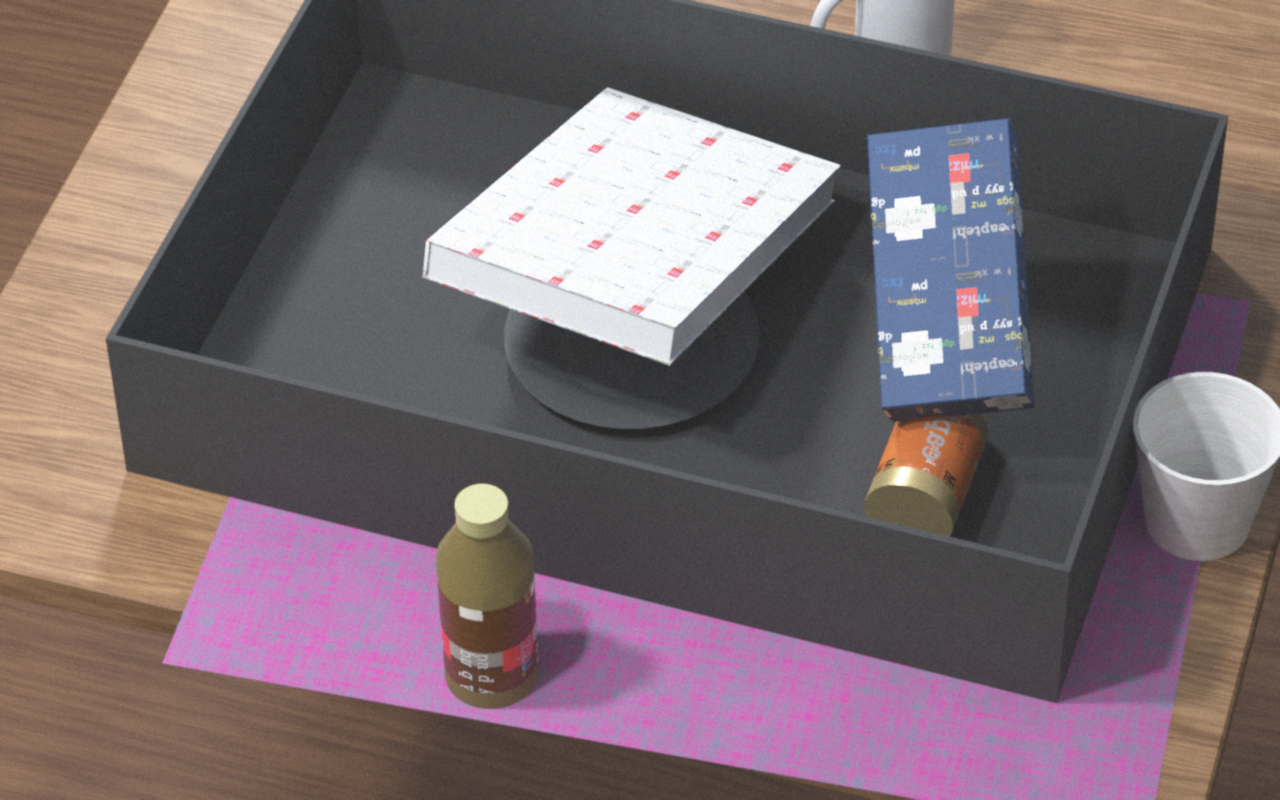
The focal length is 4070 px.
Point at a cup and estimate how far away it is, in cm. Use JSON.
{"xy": [1204, 461], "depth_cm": 251.6}
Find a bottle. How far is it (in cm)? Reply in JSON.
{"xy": [927, 472], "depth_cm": 246.3}
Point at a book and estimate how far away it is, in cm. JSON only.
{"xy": [632, 224], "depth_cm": 254.1}
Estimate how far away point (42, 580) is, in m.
2.50
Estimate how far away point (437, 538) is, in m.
2.50
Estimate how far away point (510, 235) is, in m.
2.51
